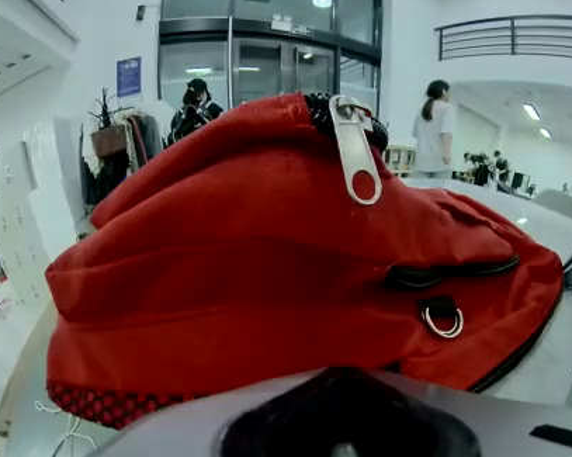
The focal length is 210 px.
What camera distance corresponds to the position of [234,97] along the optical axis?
2.815 meters

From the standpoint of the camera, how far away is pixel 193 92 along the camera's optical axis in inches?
60.73

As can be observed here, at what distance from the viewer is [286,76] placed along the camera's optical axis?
293.3 cm

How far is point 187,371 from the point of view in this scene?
0.289 feet

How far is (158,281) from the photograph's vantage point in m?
0.107

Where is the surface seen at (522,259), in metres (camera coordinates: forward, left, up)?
(0.131, -0.236, -0.021)

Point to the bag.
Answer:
[284, 256]

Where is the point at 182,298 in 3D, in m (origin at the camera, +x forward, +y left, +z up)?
(0.106, 0.055, -0.034)

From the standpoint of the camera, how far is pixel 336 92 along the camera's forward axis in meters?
3.212

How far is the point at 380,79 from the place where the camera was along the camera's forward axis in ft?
10.804

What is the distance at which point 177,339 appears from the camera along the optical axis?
9.6 centimetres
